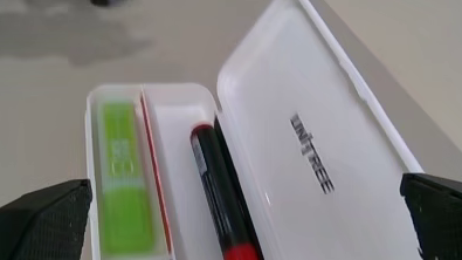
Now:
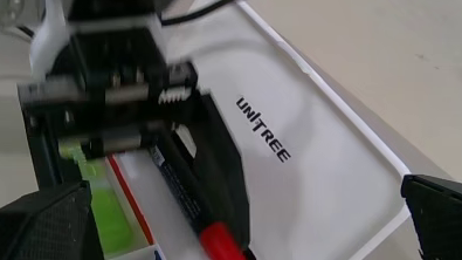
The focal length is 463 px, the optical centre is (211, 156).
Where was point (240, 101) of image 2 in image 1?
[294, 119]
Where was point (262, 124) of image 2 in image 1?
[312, 149]
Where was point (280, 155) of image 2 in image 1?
[324, 185]
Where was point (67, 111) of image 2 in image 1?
moved
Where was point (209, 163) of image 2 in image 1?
moved
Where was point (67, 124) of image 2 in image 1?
moved
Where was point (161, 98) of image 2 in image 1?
moved
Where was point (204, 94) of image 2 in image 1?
moved
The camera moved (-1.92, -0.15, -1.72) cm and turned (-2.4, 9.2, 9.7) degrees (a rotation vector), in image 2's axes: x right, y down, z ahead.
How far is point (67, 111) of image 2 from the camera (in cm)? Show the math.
Same point in image 1: it moved, so can't triangulate
Depth ≈ 19.0 cm
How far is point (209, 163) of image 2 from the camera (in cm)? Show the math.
Same point in image 1: it moved, so can't triangulate
Depth ≈ 21.8 cm
